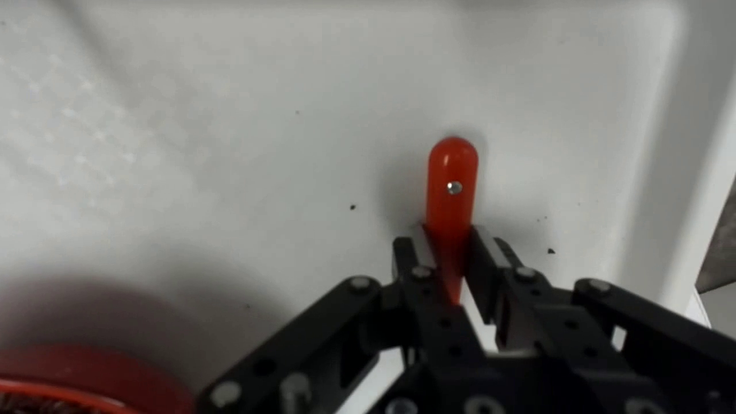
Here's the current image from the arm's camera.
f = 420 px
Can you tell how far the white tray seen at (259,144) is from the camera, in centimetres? Roughly 16.0 cm
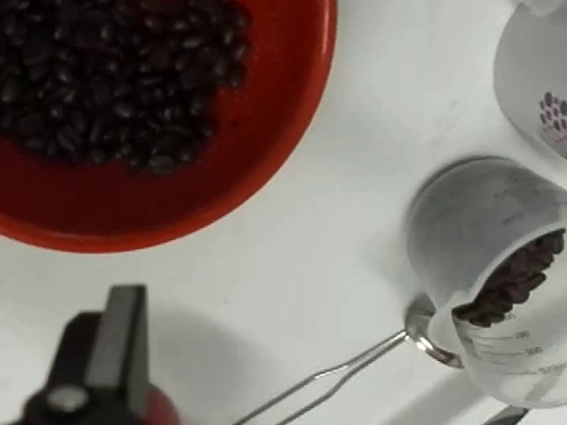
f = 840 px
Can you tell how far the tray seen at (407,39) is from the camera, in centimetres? Roughly 36.5 cm
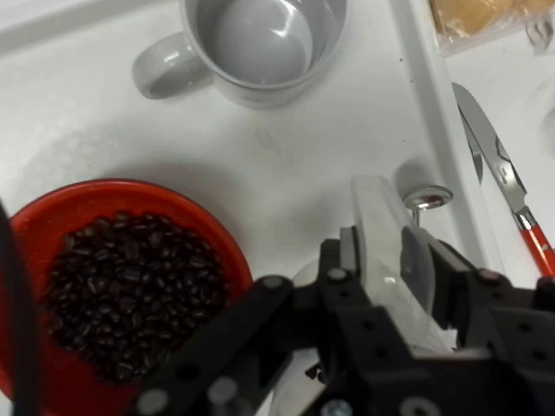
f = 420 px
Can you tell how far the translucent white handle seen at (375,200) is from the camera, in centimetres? Roughly 16.9 cm
